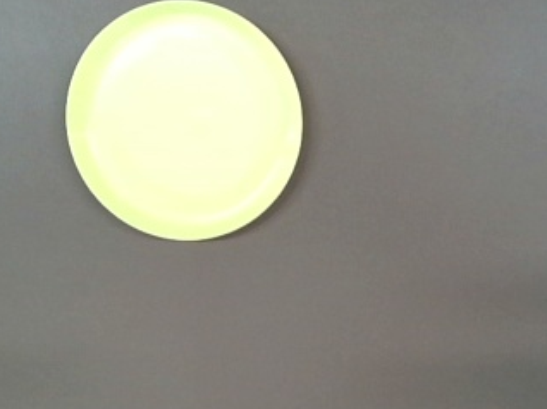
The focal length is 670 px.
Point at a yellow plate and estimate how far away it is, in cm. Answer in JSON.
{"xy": [184, 121], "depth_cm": 53.1}
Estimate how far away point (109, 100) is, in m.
0.526
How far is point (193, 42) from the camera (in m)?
0.517
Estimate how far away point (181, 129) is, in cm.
53.3
